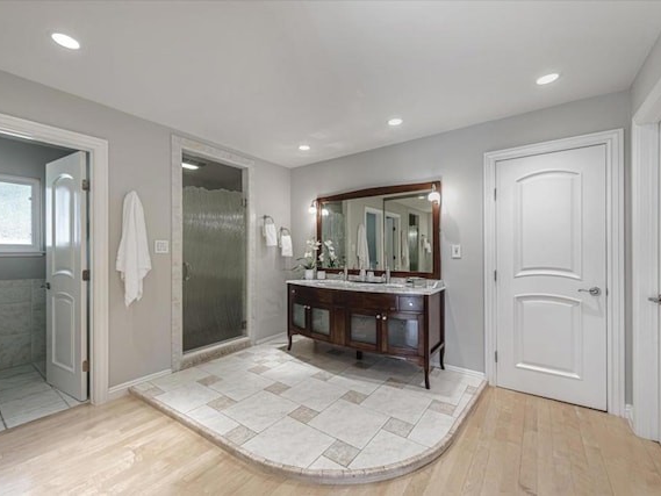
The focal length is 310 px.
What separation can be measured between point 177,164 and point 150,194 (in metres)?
0.43

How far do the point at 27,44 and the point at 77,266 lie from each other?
5.20 feet

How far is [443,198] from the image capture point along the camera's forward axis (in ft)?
10.4

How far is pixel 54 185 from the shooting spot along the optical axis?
9.13 feet

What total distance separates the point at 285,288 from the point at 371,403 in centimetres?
224

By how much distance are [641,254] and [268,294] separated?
11.6ft

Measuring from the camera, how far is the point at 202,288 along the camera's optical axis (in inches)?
135

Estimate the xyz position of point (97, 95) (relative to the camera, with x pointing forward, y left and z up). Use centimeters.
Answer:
(234, 182, 118)

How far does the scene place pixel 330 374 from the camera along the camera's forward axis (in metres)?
2.98

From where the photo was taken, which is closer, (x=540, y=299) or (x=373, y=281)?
(x=540, y=299)

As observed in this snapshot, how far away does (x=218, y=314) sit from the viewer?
3.60 m

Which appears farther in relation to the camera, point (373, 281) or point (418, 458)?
point (373, 281)

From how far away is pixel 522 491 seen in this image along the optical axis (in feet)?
5.38

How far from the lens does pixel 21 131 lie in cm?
208

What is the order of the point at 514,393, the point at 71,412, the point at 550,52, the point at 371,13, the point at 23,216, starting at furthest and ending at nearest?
the point at 23,216
the point at 514,393
the point at 71,412
the point at 550,52
the point at 371,13

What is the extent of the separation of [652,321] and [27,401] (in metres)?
4.68

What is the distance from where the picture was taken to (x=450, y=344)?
122 inches

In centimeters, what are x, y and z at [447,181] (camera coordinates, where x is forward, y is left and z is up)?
(313, -117, 66)

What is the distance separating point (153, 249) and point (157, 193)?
0.53 metres

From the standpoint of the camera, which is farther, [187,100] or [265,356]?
[265,356]

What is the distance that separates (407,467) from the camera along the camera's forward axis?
175 cm

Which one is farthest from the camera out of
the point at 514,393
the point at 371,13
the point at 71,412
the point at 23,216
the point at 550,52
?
the point at 23,216

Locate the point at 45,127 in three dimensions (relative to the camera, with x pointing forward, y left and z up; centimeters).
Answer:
(217, 207, 88)
